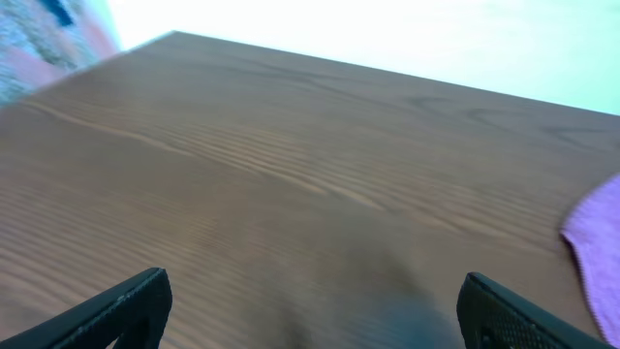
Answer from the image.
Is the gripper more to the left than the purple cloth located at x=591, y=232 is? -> Yes.
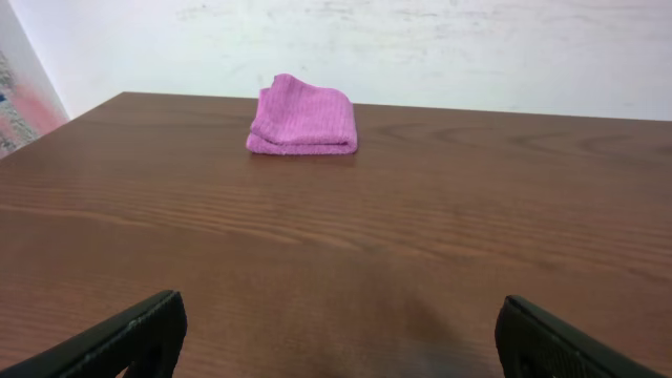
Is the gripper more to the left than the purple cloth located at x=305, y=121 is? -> No.
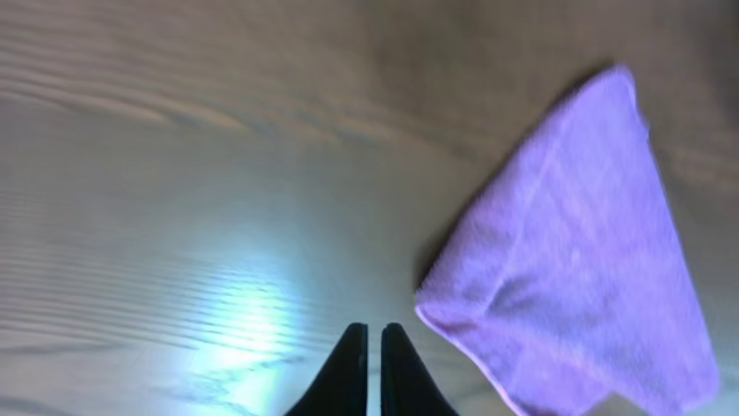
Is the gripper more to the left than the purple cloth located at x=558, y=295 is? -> Yes.
